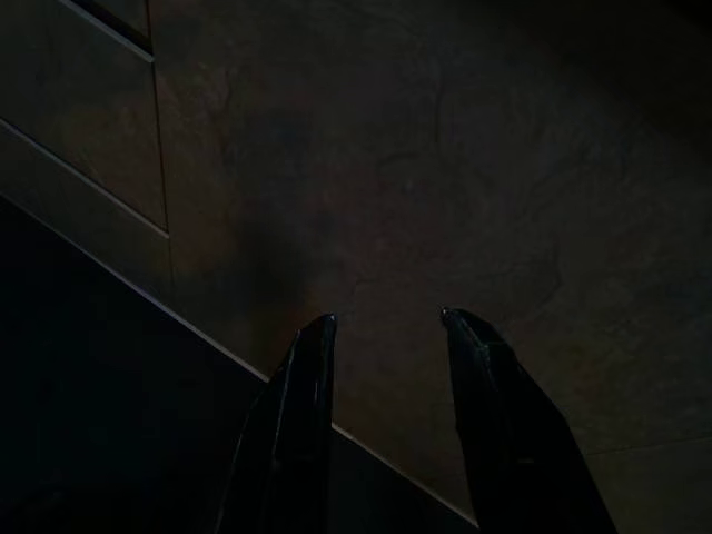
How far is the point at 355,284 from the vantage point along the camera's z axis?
0.25 m

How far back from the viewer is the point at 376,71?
6.30 inches

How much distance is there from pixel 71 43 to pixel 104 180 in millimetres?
111

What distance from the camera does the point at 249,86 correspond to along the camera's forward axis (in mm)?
199

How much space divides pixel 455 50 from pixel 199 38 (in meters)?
0.12

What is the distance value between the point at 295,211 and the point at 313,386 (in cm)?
16.8

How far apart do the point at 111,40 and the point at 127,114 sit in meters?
0.04

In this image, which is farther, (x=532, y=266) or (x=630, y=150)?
(x=532, y=266)

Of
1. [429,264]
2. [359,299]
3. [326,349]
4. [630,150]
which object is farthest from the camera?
[359,299]

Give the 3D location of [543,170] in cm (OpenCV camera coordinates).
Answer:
(6.2, -3.0, 15.0)

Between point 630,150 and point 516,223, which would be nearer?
point 630,150

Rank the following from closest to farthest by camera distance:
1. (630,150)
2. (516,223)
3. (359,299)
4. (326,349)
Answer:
(326,349)
(630,150)
(516,223)
(359,299)

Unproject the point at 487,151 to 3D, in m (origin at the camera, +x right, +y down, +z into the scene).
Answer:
(0.045, -0.038, 0.157)

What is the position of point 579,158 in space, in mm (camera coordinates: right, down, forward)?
(69, -32, 141)

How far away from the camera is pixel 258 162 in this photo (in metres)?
0.23

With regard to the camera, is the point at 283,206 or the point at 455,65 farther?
the point at 283,206

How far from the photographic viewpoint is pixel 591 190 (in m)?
0.15

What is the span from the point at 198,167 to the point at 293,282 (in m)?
0.09

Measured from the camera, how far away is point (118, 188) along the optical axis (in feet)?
1.10

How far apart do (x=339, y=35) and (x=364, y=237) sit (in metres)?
0.09

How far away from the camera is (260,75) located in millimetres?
191

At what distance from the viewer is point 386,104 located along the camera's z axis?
0.17 meters

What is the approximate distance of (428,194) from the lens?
7.22 inches
